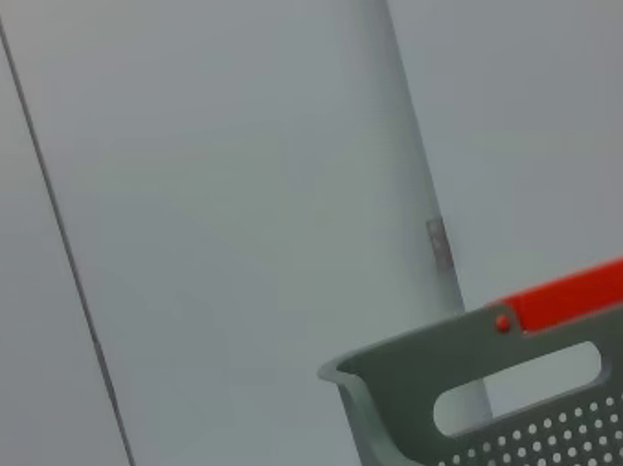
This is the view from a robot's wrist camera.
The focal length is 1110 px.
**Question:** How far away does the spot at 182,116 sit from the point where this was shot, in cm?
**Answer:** 87.2 cm

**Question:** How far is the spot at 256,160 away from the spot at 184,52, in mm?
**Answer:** 101 mm

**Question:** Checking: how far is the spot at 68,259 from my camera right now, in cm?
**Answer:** 84.1 cm

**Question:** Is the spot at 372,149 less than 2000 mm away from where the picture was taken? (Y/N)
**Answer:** Y

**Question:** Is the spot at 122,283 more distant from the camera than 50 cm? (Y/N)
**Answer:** Y

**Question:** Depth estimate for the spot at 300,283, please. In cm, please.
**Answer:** 90.4 cm

